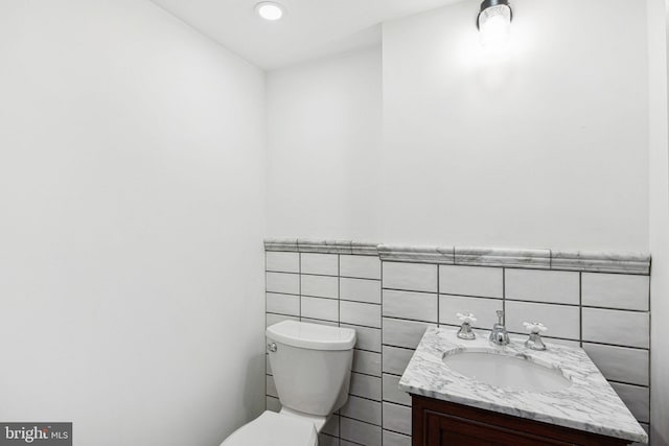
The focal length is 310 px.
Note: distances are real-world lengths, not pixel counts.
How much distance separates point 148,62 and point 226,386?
5.05 ft

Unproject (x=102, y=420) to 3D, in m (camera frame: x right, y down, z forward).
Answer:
(-0.80, 0.69, 1.09)

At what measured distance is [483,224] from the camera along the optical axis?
1270 mm

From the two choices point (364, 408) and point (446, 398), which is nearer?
point (446, 398)

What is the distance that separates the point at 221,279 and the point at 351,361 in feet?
2.56

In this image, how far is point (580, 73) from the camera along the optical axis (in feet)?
3.71

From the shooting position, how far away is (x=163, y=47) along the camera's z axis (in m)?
1.32

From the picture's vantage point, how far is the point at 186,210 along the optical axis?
1.42m

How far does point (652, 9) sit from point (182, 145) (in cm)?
179

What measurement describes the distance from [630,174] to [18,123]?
1931mm

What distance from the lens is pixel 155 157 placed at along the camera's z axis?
129 centimetres

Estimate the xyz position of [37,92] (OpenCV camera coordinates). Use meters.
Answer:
(-0.89, -0.39, 0.94)

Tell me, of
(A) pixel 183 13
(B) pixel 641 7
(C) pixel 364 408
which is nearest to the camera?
(B) pixel 641 7

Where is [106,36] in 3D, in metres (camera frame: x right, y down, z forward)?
(-0.81, -0.66, 1.11)

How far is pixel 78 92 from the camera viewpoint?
1.04m

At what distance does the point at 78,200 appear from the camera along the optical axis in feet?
3.40

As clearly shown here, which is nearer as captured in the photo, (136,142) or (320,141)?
(136,142)

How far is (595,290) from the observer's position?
1111mm

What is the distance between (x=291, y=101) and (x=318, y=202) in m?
0.63

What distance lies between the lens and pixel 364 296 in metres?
1.67

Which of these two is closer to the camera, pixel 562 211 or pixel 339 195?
pixel 562 211

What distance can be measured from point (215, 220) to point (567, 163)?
1512 mm

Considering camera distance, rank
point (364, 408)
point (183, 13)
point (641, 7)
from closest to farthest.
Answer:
point (641, 7)
point (183, 13)
point (364, 408)
